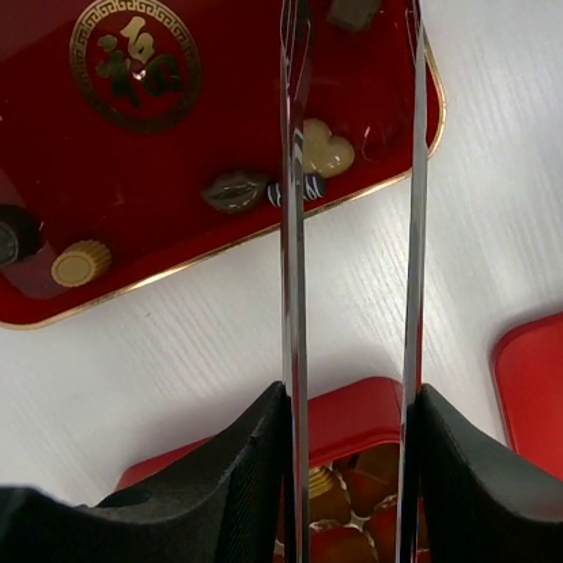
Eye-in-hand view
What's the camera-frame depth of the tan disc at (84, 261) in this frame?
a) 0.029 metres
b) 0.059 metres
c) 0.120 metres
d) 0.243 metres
d

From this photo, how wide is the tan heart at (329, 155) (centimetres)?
2.2 centimetres

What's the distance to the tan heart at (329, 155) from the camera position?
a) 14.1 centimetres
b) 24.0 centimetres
b

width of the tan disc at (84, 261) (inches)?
0.7 inches

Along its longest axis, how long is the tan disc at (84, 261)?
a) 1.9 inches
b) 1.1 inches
b

